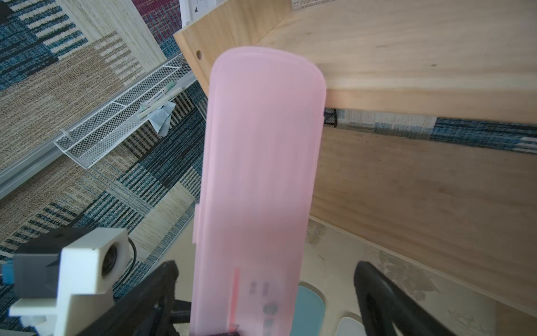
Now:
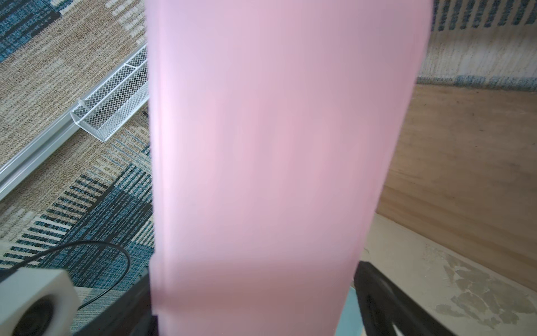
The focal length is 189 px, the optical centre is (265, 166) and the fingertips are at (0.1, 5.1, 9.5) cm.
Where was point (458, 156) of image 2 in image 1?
[367, 177]
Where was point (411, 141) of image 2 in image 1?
[339, 168]
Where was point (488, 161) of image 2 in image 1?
[383, 179]
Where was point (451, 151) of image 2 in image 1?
[363, 174]
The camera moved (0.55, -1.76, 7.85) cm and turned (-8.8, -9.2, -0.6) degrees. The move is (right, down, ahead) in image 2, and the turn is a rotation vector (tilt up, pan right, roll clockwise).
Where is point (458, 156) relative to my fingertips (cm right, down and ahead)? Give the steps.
In image 1: (367, 177)
Lens distortion: small
Without the rotation = (367, 177) rotated by (8.8, 9.2, 0.6) degrees = (411, 149)
Disparity in x = 411 - 458 = -47 px
Pixels from centre = 411 - 265 = 146 px
Depth = (focal length × move right - pixels from centre × move ahead) / disparity = (189 × 0.55 - 146 × 7.85) / (-47) = (103.95 - 1146.1) / (-47) = -1042.15 / (-47) = 22.2 cm
Right of the camera ≈ 22.8 cm
Down from the camera ≈ -1.1 cm
Offset = (right, down, depth) - fingertips = (22.8, -1.1, 22.2) - (0.1, 5.1, 9.5) = (22.7, -6.2, 12.7) cm
Is that point where the fingertips would close? no
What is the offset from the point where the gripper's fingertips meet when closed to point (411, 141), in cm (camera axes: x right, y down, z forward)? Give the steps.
In image 1: (339, 168)
Lens distortion: small
Without the rotation = (339, 168) rotated by (8.8, 9.2, 0.6) degrees = (378, 139)
Disparity in x = 378 - 411 = -33 px
Pixels from centre = 378 - 265 = 113 px
Depth = (focal length × move right - pixels from centre × move ahead) / disparity = (189 × 0.55 - 113 × 7.85) / (-33) = (103.95 - 887.05) / (-33) = -783.1 / (-33) = 23.7 cm
Right of the camera ≈ 18.4 cm
Down from the camera ≈ -2.9 cm
Offset = (right, down, depth) - fingertips = (18.4, -2.9, 23.7) - (0.1, 5.1, 9.5) = (18.3, -8.0, 14.2) cm
Is that point where the fingertips would close? no
